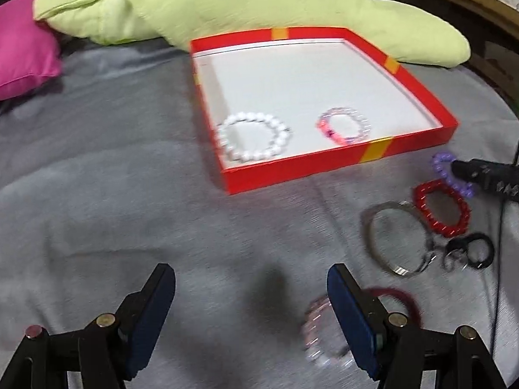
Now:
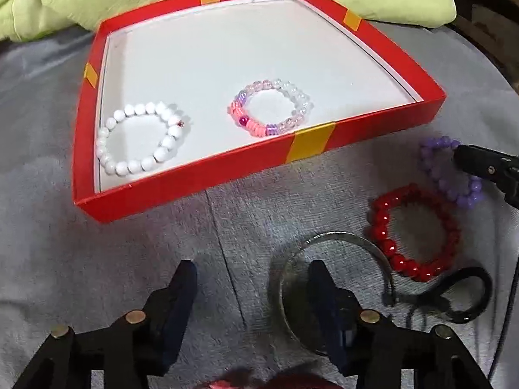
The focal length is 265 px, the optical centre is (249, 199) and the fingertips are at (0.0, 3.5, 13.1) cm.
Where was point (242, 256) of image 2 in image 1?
[342, 214]
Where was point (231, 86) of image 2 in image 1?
[313, 108]
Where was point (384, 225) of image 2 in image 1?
[422, 203]
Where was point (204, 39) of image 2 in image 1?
[283, 70]
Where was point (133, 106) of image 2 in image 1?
[244, 113]
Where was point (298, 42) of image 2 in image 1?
[354, 80]
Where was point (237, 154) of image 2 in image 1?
[331, 153]
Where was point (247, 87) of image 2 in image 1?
[328, 111]
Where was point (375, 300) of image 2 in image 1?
[421, 246]
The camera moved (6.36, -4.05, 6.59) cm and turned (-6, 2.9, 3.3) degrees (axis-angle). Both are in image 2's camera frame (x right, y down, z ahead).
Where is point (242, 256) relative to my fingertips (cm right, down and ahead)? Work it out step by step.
In image 1: (342, 214)
Lens distortion: too large to triangulate
Depth: about 12.7 cm
Right of the camera = (x - centre x) * depth / focal length = (242 - 249) * 12.7 / 265 = -0.3 cm
Down from the camera = (y - centre y) * depth / focal length = (256 - 199) * 12.7 / 265 = 2.7 cm
From the fingertips = (right, down, depth) - fingertips = (-0.3, 2.7, 12.7) - (0.0, 3.5, 13.1) = (-0.3, -0.8, -0.4) cm
Between the fingers? yes
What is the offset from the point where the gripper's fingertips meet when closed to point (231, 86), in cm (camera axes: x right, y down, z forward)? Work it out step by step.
In image 1: (313, 108)
Lens distortion: too large to triangulate
Depth: about 18.7 cm
Right of the camera: about -1.3 cm
Down from the camera: about -8.6 cm
From the fingertips = (right, down, depth) - fingertips = (-1.3, -8.6, 18.7) - (0.0, 3.5, 13.1) = (-1.3, -12.1, 5.6) cm
Between the fingers? no
